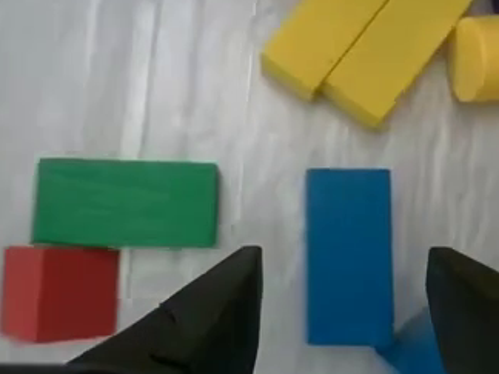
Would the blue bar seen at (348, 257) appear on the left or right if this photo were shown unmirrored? Right
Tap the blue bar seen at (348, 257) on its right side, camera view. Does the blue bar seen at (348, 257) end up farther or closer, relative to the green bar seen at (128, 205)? Closer
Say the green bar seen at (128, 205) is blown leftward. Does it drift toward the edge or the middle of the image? The edge
